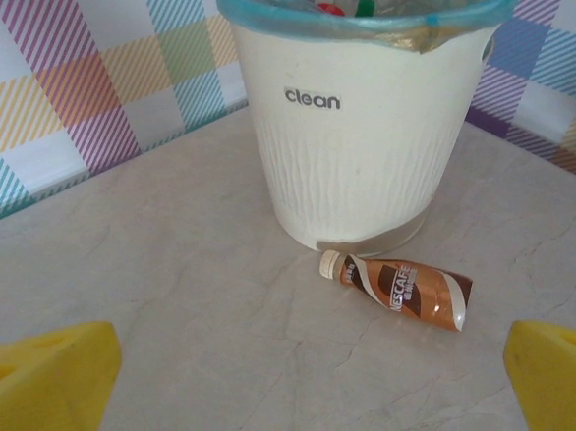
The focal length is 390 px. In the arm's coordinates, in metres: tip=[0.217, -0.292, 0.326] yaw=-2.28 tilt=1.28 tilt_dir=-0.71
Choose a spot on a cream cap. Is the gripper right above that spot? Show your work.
Cream cap: at (329, 264)
Going straight down, the gripper lands: below the picture
Gap right in the picture ≈ 0.020 m
Gap up in the picture ≈ 0.230 m
Picture right, in the arm's axes = (cos(yaw), sin(yaw)) = (cos(-2.28), sin(-2.28)) = (-0.651, -0.759)
Picture up, in the arm's axes = (-sin(yaw), cos(yaw)) = (0.759, -0.651)
Move = gap right × picture right + gap up × picture up = 0.020 × (-0.651, -0.759) + 0.230 × (0.759, -0.651) = (0.162, -0.165) m
Goal = tip + move = (0.217, -0.292) + (0.162, -0.165) = (0.379, -0.457) m
Length of the move = √(0.162² + (-0.165)²) = 0.231 m
Lined up (within 0.02 m)? 0.231 ≥ 0.02, so no
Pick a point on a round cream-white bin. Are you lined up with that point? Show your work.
Round cream-white bin: at (345, 156)
Going straight down, the gripper lands: below the picture
Gap right in the picture ≈ 0.032 m
Gap up in the picture ≈ 0.242 m
Picture right, in the arm's axes = (cos(yaw), sin(yaw)) = (cos(-2.28), sin(-2.28)) = (-0.651, -0.759)
Picture up, in the arm's axes = (-sin(yaw), cos(yaw)) = (0.759, -0.651)
Move = gap right × picture right + gap up × picture up = 0.032 × (-0.651, -0.759) + 0.242 × (0.759, -0.651) = (0.163, -0.182) m
Goal = tip + move = (0.217, -0.292) + (0.163, -0.182) = (0.380, -0.474) m
Length of the move = √(0.163² + (-0.182)²) = 0.244 m
Lined up (within 0.02 m)? 0.244 ≥ 0.02, so no
